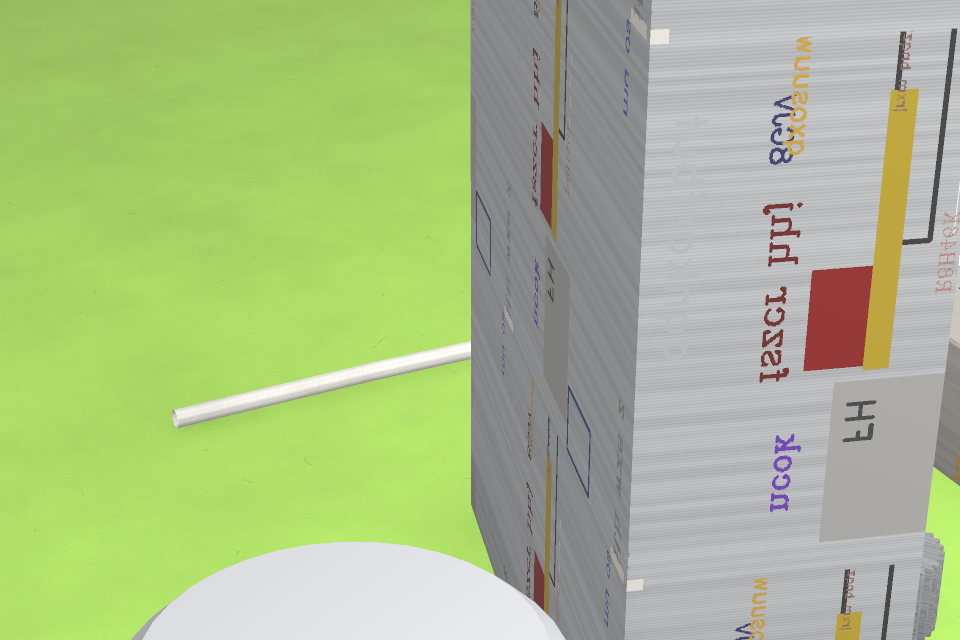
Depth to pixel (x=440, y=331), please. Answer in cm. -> 64.9 cm
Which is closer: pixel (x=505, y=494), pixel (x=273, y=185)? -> pixel (x=505, y=494)
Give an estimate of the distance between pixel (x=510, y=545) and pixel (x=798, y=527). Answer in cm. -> 13.6 cm
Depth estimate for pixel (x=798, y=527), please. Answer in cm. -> 36.3 cm
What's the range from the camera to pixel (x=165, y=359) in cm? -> 63.0 cm
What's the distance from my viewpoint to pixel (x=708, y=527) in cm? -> 35.9 cm
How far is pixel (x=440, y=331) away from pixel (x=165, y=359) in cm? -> 9.3 cm
